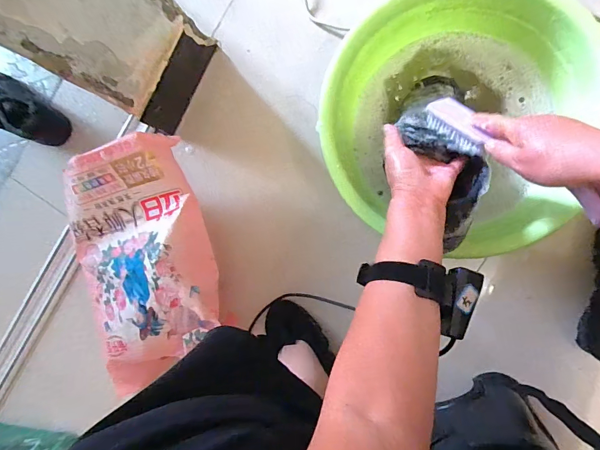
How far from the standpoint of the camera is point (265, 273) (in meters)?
0.627

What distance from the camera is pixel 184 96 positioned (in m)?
0.656

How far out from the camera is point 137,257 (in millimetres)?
551

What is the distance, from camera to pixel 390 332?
300 mm

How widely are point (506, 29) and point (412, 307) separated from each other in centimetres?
42.0

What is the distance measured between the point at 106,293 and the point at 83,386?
33.3 cm

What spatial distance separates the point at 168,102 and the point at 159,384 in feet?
1.555

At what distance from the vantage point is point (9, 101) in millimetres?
647

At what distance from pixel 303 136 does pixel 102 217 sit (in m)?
0.356

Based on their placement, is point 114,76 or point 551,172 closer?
point 551,172

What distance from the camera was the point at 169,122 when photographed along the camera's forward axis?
2.140ft

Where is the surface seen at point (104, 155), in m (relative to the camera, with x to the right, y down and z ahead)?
(-0.275, -0.098, 0.523)

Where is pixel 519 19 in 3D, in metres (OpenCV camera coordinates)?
(0.284, -0.266, 0.469)

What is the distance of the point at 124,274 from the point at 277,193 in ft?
0.895

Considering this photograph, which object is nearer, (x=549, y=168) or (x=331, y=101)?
(x=549, y=168)

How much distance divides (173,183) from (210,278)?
6.22 inches

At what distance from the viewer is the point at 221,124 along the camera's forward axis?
0.668m

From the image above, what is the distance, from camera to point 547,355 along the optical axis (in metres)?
0.567

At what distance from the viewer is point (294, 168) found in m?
0.636

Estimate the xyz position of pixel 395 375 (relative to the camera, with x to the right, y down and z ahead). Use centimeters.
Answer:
(7.3, 11.6, 28.1)

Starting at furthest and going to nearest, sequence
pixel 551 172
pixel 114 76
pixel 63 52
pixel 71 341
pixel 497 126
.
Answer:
1. pixel 71 341
2. pixel 114 76
3. pixel 63 52
4. pixel 497 126
5. pixel 551 172

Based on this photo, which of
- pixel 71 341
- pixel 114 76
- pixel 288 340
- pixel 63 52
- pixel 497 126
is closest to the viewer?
pixel 497 126

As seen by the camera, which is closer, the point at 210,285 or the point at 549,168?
the point at 549,168
